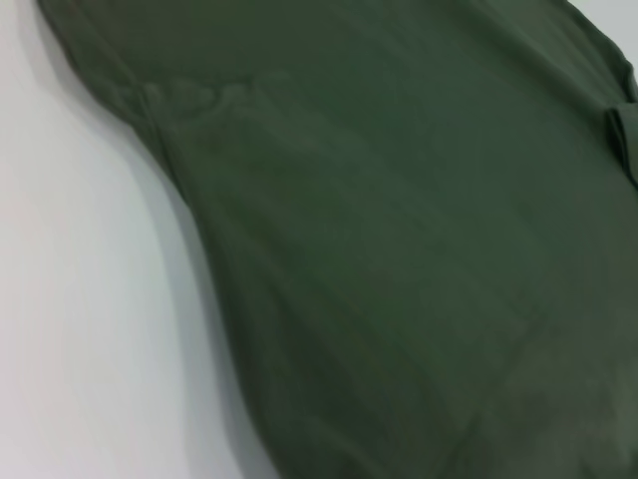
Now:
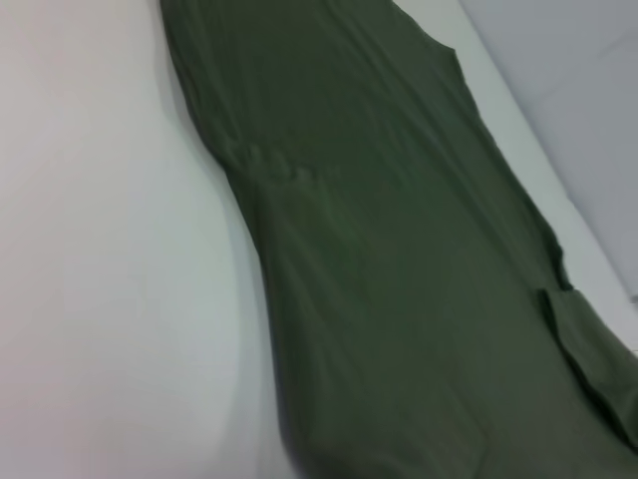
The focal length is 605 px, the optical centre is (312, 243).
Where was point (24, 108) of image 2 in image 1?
[20, 279]
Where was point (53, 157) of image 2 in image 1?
[69, 323]
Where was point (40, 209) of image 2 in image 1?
[73, 399]
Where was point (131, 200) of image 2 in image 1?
[167, 326]
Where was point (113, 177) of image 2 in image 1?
[140, 308]
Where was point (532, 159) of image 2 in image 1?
out of view
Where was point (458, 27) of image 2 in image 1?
out of view
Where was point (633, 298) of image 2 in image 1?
out of view
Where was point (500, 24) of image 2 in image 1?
out of view
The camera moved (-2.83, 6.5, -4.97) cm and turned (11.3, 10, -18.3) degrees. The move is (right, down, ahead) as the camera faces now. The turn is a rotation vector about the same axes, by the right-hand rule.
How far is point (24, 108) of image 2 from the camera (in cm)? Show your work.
In image 1: (20, 279)
Lens distortion: small
Corrected for the turn = (20, 279) rotated by (-11.3, -10, 18.3) degrees = (-145, 285)
Shift in y = 285 − 108 = 177 px
Pixels from centre = 285 − 243 = 42 px
Depth = (focal length × move down − pixels from centre × move ahead) ÷ shift = (605 × 6.5 − 42 × (-4.97)) ÷ 177 = (3932.5 − (-208.74)) ÷ 177 = 4141.24 ÷ 177 = 23.4 cm
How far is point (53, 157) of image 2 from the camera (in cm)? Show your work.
In image 1: (69, 323)
Lens distortion: small
Corrected for the turn = (69, 323) rotated by (-11.3, -10, 18.3) degrees = (-110, 350)
Shift in y = 350 − 157 = 193 px
Pixels from centre = 350 − 243 = 107 px
Depth = (focal length × move down − pixels from centre × move ahead) ÷ shift = (605 × 6.5 − 107 × (-4.97)) ÷ 193 = (3932.5 − (-531.79)) ÷ 193 = 4464.29 ÷ 193 = 23.1 cm
